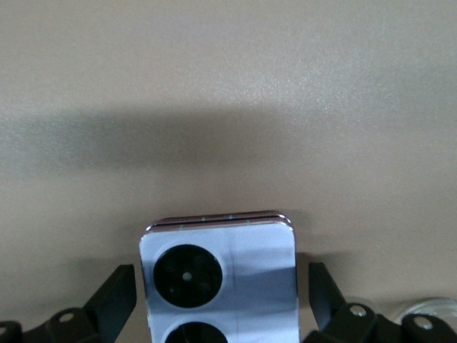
depth reading for the phone at pixel column 248, row 270 - 14.1 cm
the phone at pixel column 248, row 270 horizontal side vs hand - right
